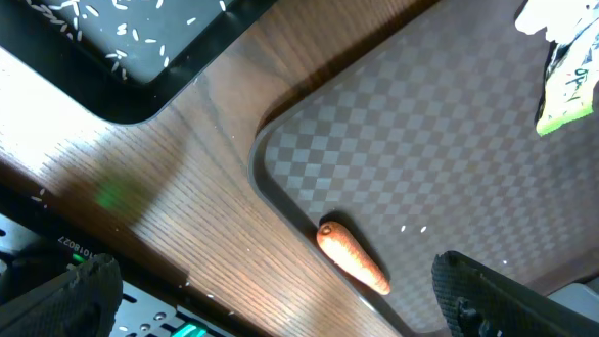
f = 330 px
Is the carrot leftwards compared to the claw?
nope
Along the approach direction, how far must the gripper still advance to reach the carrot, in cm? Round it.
Something like 15 cm.
